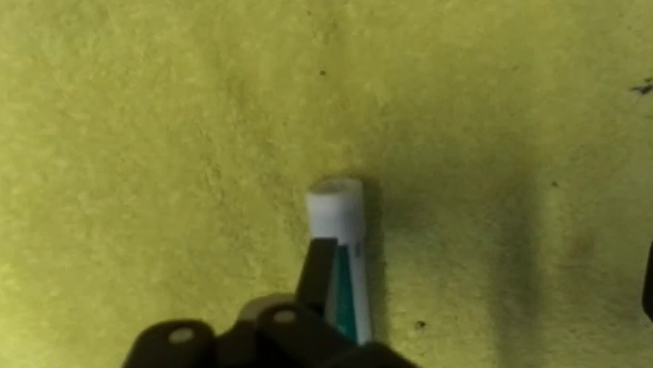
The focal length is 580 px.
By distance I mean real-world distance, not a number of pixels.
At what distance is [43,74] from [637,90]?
0.187m

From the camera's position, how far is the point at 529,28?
17.3cm

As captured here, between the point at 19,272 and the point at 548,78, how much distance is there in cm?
19.1

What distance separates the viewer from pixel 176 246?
206mm

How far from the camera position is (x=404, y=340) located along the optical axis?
21.1 cm

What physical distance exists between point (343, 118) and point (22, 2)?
4.02 inches

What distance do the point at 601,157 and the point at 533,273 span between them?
46 mm

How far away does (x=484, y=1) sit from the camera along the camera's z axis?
0.566ft

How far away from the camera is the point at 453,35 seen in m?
0.176

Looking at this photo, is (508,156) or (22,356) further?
(22,356)

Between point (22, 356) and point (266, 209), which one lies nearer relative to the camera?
point (266, 209)

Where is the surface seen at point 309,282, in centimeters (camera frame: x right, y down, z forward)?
(-0.4, 2.2, 13.2)

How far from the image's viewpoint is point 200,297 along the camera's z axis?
0.212m

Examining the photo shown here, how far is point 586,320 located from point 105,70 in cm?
18.3

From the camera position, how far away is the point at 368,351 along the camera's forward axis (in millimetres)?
97

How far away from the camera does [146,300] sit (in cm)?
21.4

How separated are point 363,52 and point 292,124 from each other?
0.032m

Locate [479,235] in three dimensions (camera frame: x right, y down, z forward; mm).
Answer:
(53, 18, 195)

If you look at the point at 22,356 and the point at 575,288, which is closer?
the point at 575,288

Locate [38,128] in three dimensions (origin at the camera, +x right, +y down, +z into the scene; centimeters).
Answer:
(-9.2, -1.8, 19.7)

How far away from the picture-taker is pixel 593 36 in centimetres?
17.2
